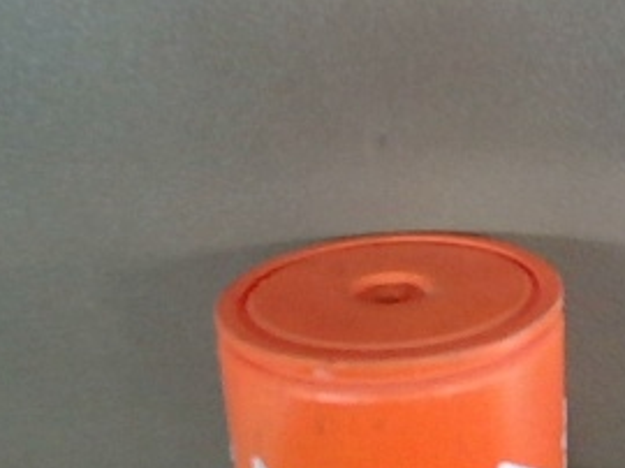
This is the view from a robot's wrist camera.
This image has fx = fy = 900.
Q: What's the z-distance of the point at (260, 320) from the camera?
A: 12.2 centimeters
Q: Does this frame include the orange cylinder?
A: Yes
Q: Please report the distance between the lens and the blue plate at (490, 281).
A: No blue plate in view, so I can't say.
